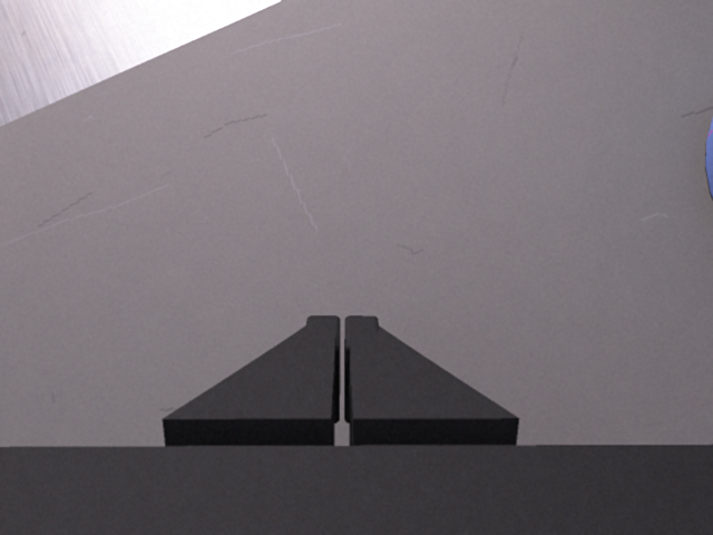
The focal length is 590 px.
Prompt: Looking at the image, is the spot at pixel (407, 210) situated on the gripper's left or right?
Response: right

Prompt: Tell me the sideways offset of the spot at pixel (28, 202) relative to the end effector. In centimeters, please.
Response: left by 11.0 cm

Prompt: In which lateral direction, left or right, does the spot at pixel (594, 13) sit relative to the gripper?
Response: right

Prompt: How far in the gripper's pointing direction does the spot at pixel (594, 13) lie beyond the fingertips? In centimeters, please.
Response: 5.9 cm

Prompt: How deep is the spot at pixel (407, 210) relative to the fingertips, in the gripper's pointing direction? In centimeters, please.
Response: 3.5 cm

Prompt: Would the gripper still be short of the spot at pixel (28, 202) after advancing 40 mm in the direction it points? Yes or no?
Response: yes

